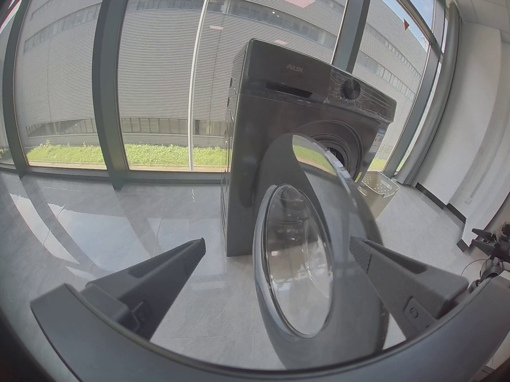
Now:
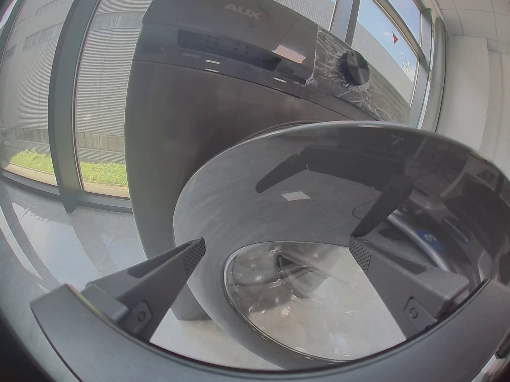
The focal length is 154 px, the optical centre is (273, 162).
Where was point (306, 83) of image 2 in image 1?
[323, 102]
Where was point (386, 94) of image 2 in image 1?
[373, 99]
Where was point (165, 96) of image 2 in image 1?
[258, 112]
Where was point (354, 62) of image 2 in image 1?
[351, 87]
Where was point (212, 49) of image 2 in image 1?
[281, 90]
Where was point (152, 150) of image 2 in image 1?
[249, 137]
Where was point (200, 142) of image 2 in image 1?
[273, 133]
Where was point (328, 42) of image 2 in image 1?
[337, 77]
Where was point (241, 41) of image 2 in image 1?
[294, 86]
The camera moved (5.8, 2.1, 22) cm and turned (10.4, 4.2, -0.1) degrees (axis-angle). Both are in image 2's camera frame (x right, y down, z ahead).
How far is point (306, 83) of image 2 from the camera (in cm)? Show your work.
Same point in image 1: (323, 102)
Lens distortion: too large to triangulate
Depth ~ 19.1 cm
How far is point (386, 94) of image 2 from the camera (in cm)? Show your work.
Same point in image 1: (373, 99)
Lens distortion: too large to triangulate
Depth ~ 26.5 cm
